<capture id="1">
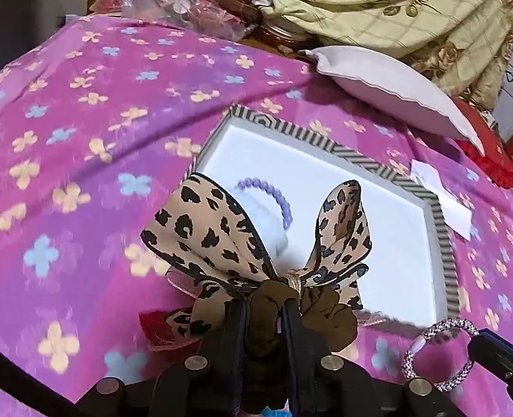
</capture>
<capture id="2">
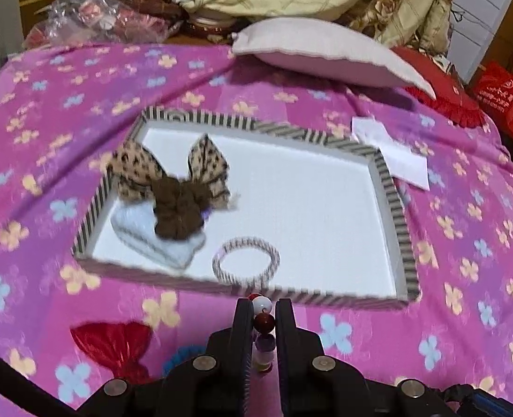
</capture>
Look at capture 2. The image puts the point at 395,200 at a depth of 32.4 cm.
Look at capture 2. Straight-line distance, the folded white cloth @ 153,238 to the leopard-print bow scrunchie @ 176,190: 4.6 cm.
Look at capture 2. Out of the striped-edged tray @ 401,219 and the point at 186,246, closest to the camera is the point at 186,246.
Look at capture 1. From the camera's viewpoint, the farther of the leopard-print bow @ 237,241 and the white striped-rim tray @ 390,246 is the white striped-rim tray.
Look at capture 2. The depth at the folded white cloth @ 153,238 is 23.7 cm.
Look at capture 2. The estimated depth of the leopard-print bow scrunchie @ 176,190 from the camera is 24.7 cm.
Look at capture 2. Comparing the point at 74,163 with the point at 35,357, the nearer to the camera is the point at 35,357.
